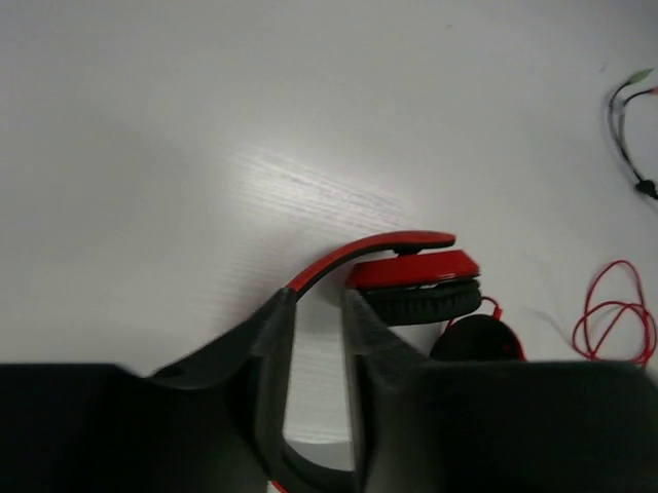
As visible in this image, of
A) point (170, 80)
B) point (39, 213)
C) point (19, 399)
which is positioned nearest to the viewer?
point (19, 399)

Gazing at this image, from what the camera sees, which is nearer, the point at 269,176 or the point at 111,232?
the point at 111,232

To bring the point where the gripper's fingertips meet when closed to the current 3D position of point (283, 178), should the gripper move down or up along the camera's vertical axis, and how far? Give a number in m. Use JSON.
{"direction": "up", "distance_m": 0.067}

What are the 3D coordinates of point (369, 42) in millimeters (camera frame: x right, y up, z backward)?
(29, 160, -305)

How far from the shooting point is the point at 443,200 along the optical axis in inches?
12.91

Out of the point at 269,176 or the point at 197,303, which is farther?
the point at 269,176

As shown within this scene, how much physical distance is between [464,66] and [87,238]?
1.037ft

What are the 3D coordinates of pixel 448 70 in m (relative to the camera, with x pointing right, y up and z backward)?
(0.098, 0.153, -0.335)

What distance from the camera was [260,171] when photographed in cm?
26.8

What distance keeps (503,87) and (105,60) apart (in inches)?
12.42

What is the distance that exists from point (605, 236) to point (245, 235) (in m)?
0.367

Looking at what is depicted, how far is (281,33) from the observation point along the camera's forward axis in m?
0.277

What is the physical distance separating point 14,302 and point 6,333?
0.016 meters

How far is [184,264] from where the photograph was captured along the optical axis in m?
0.247

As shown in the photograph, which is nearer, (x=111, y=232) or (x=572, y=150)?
(x=111, y=232)

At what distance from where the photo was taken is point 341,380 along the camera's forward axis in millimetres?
286

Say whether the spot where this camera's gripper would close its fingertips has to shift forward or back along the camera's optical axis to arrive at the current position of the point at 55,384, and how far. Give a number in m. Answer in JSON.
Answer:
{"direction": "back", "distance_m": 0.113}

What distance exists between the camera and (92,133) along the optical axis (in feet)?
0.753

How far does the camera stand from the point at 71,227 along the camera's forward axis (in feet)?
0.735

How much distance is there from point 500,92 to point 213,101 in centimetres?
25.2

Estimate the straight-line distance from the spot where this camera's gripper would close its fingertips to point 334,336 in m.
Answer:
0.143

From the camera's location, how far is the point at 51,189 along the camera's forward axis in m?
0.221

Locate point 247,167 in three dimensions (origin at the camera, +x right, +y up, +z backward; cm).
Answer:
(-5.6, 5.6, -26.5)

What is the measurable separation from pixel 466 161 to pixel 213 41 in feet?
0.705

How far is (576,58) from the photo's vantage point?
0.402 meters

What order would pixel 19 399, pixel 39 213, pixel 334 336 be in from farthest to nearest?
pixel 334 336 > pixel 39 213 > pixel 19 399

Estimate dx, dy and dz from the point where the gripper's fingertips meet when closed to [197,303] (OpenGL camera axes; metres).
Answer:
(-0.077, -0.016, -0.100)
